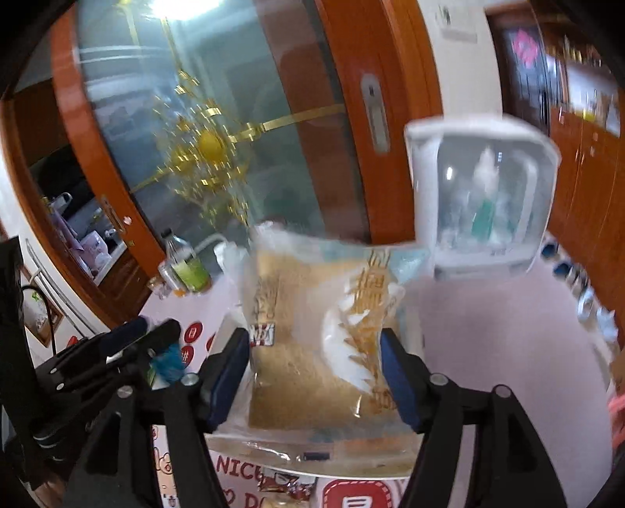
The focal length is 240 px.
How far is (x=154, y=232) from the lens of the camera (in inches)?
23.28

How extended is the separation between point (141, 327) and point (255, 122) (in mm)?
428

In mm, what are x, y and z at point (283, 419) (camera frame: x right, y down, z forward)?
(-14, 69, 94)

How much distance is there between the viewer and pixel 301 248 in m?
0.132

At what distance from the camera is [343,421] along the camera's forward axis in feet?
0.305

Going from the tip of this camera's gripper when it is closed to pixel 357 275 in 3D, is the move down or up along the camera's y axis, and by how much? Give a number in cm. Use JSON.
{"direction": "up", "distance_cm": 3.3}

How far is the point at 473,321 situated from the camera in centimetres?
34.2

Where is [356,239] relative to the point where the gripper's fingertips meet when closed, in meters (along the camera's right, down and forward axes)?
(0.109, -0.111, 0.467)

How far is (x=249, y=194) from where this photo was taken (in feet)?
1.715

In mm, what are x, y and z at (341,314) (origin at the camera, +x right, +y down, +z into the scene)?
(14, 22, 115)

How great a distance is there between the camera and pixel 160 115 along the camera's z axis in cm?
38.2

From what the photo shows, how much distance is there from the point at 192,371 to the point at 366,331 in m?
0.450

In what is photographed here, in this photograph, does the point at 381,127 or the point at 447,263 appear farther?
the point at 381,127

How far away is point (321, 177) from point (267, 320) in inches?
17.73

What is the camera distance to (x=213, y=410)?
6.4cm

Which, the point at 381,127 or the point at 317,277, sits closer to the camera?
the point at 317,277

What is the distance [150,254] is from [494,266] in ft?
2.969

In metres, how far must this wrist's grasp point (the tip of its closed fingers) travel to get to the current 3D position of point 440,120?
0.336

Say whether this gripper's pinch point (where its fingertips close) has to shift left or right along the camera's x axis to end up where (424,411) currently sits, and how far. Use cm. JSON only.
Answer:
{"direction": "right", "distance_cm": 3.6}

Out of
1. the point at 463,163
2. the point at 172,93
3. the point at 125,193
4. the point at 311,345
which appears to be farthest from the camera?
the point at 125,193

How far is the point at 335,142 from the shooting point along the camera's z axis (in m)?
0.438

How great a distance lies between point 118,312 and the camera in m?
1.041

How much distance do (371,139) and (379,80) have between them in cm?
12.6

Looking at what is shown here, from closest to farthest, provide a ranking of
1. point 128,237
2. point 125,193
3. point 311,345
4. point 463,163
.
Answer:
point 311,345 → point 463,163 → point 125,193 → point 128,237

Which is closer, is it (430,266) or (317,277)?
(317,277)

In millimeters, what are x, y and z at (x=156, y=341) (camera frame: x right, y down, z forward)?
(-104, 48, 128)

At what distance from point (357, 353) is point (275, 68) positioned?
0.497 metres
